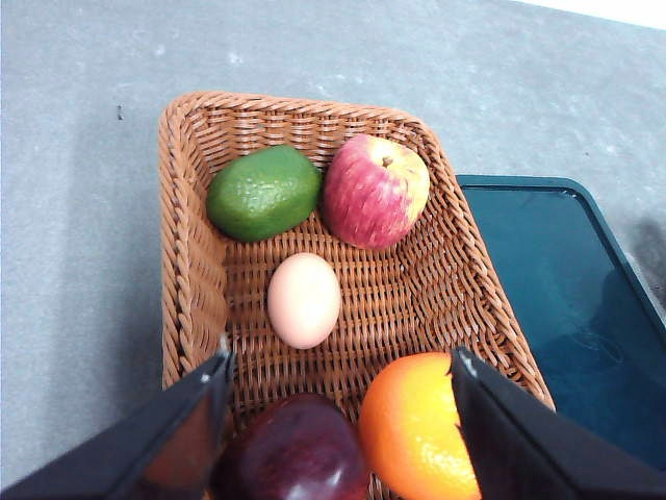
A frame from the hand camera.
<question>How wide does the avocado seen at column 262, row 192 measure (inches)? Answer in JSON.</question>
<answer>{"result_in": 2.1}</answer>
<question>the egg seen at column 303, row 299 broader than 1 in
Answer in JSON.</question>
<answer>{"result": true}</answer>
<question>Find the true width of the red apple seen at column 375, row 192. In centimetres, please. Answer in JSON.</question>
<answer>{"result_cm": 6.8}</answer>
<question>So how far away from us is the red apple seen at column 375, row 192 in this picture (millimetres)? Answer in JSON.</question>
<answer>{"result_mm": 295}</answer>
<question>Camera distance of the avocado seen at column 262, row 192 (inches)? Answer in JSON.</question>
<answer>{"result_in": 11.3}</answer>
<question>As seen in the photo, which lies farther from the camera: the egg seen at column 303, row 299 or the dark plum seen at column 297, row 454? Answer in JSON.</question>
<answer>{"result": "egg"}</answer>
